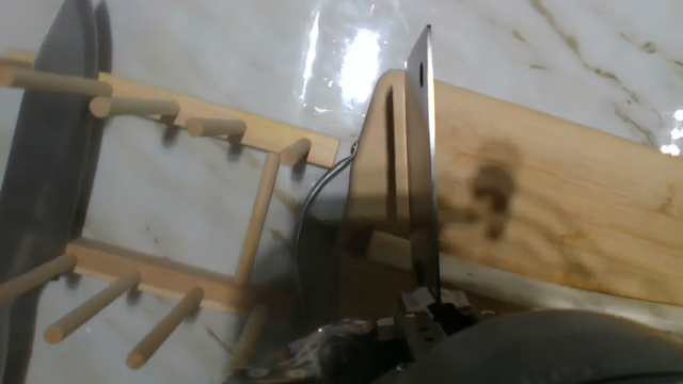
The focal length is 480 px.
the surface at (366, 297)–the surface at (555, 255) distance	5.1 inches
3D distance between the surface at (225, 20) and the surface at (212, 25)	0.3 inches
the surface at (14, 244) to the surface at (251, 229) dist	5.5 inches
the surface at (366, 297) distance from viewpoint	12.7 inches
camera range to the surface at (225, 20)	12.4 inches
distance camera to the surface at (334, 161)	12.3 inches
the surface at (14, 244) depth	11.4 inches
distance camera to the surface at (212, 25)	12.4 inches
